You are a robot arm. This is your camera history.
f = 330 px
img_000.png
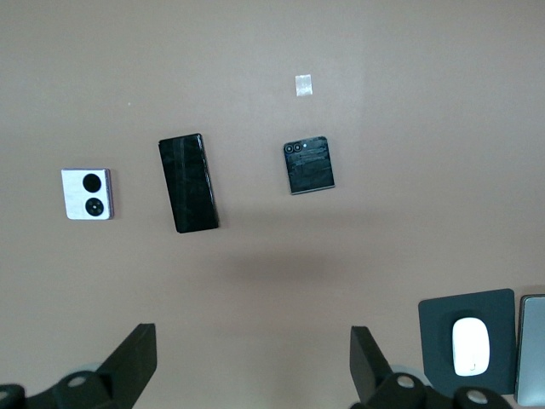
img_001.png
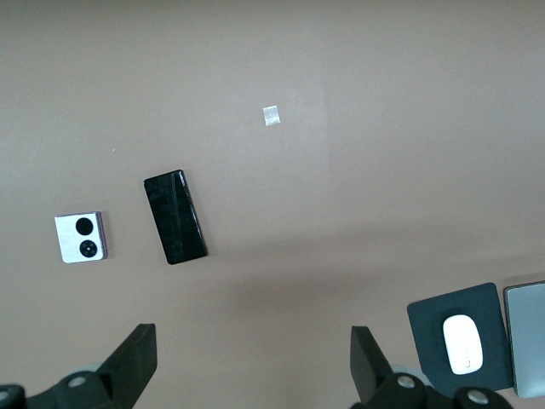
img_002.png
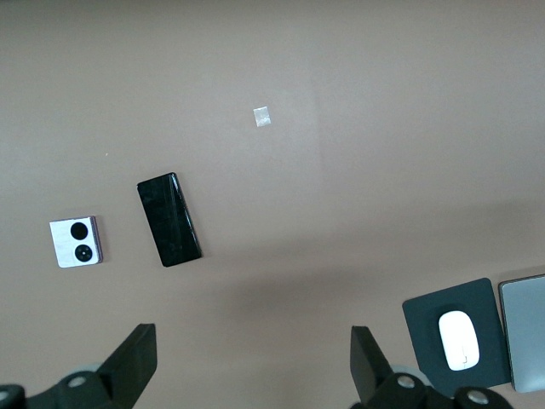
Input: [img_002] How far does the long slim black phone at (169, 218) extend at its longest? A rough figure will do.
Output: The span of the long slim black phone at (169, 218) along its longest direction is 156 mm.
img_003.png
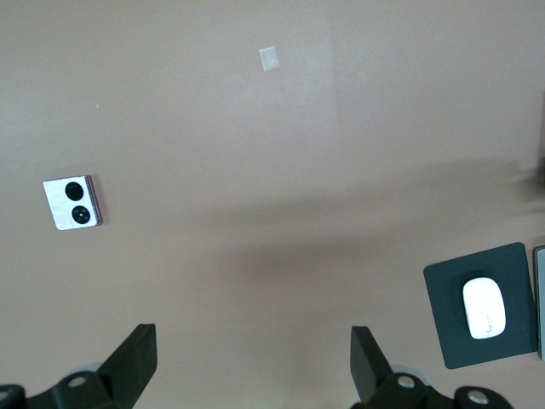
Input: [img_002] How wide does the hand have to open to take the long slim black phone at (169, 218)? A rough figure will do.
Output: To grasp the long slim black phone at (169, 218), the gripper must open about 75 mm.
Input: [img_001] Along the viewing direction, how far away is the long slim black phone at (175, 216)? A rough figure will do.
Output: Relative to the camera, the long slim black phone at (175, 216) sits at a depth of 572 mm.
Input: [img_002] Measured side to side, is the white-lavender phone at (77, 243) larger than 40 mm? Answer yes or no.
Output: yes
